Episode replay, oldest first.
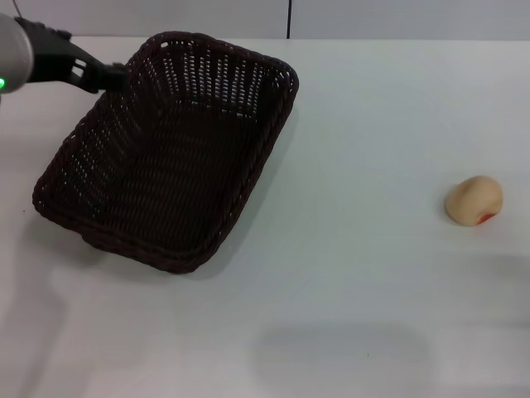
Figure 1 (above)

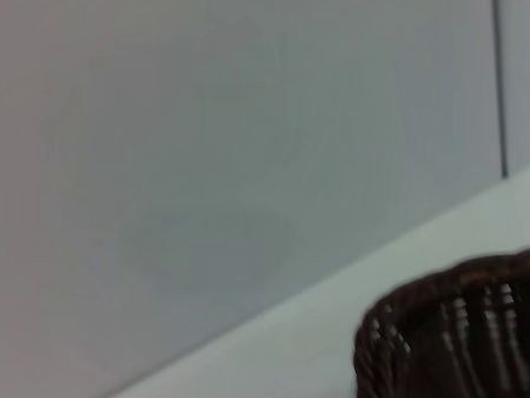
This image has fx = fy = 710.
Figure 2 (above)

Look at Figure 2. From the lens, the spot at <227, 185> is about 0.434 meters away.
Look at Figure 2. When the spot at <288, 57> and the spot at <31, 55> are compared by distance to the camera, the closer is the spot at <31, 55>.
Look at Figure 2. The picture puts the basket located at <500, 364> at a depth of 0.434 meters.
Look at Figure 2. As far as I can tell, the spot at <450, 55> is 0.459 meters from the camera.
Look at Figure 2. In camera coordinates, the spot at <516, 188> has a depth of 0.547 meters.
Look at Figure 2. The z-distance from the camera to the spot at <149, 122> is 0.370 meters.
